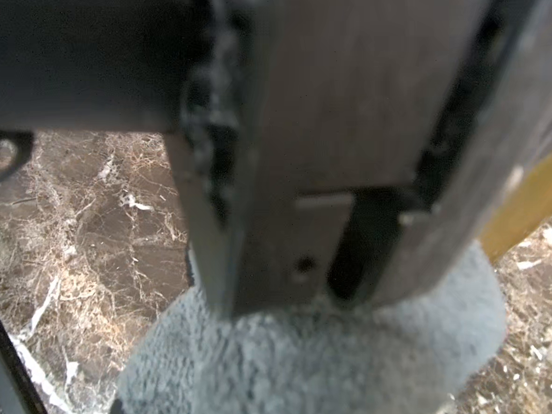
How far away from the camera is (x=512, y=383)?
0.203m

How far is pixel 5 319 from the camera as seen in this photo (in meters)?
0.229

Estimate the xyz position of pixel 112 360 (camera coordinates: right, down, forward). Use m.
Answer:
(-0.104, 0.092, 0.214)

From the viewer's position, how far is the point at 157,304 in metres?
0.232

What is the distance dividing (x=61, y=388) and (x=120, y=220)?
11.3cm

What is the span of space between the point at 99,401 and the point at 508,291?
0.964 ft

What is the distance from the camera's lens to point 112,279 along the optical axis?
242 millimetres

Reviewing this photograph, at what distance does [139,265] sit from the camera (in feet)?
0.811

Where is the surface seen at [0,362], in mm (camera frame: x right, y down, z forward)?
(-173, 91, 214)

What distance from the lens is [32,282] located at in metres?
0.242

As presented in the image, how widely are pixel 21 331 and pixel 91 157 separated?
0.471 ft

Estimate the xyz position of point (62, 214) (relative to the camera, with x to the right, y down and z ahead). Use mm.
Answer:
(-174, 5, 271)

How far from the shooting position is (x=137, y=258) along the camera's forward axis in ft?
0.821

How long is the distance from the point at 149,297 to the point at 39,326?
7.1 cm

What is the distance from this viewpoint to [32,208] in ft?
0.900

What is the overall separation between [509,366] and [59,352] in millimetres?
301

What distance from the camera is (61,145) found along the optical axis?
31.1 cm

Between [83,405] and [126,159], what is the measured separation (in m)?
0.184
